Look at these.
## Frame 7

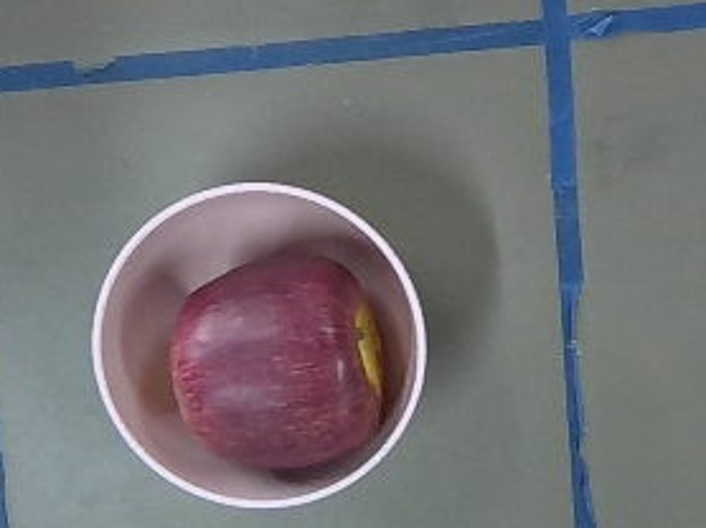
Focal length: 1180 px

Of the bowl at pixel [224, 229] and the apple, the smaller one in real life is the apple.
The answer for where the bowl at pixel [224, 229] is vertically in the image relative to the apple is up.
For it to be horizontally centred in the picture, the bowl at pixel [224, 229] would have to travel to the right.
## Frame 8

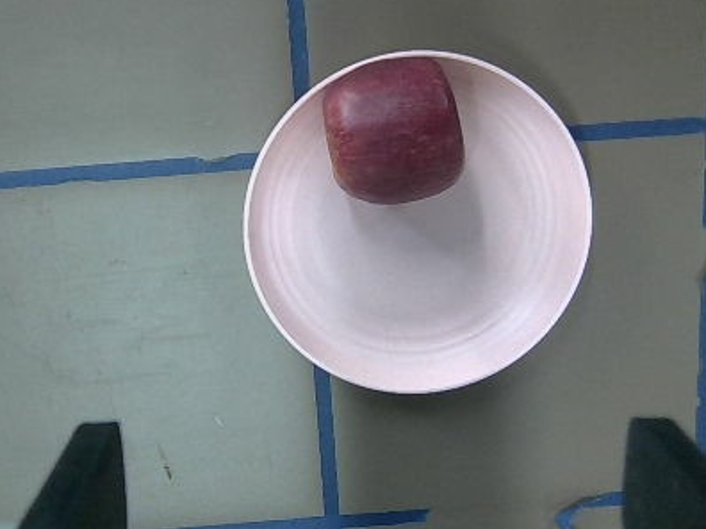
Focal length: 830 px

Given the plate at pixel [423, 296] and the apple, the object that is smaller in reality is the apple.
